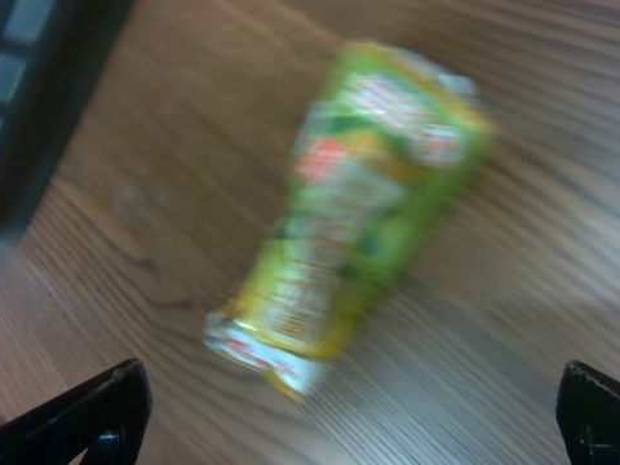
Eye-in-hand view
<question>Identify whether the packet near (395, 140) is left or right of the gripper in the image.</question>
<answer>right</answer>
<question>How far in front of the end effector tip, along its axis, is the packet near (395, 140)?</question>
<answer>about 6.6 cm</answer>
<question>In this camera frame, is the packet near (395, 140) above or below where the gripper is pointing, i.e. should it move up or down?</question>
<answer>up</answer>
